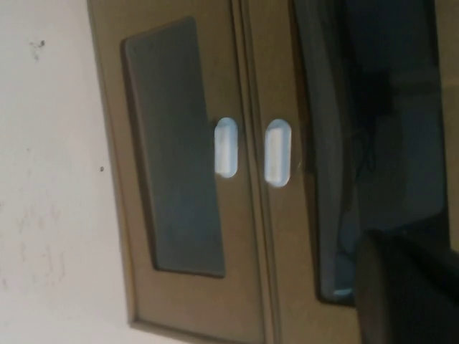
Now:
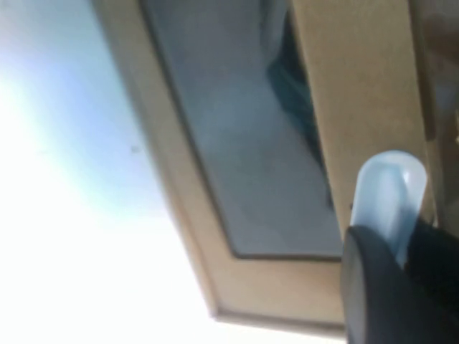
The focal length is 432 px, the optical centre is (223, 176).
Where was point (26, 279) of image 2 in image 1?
out of view
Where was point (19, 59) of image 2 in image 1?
[14, 93]
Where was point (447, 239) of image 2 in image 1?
on the gripper
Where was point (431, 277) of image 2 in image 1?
on the gripper
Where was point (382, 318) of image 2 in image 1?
on the gripper
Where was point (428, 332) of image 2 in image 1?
on the gripper
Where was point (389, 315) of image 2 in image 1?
on the gripper
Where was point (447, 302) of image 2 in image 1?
on the gripper
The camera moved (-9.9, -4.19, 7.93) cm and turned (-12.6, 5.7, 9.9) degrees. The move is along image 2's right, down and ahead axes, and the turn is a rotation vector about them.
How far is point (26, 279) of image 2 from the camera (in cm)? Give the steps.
In image 1: out of view, so can't triangulate
Depth ≈ 18.5 cm
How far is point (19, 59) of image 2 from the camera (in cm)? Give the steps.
In image 1: (14, 93)
Lens distortion: small
With the camera's turn undone = (14, 93) rotated by (12.6, -5.7, -9.9) degrees = (-79, 28)
Shift in x = -79 − 19 = -98 px
Pixels from centre = -79 − 223 = -302 px
Depth = (focal length × move right − pixels from centre × move ahead) / shift = (432 × (-9.9) − (-302) × 7.93) / (-98) = (-4276.8 − (-2394.86)) / (-98) = -1881.94 / (-98) = 19.2 cm
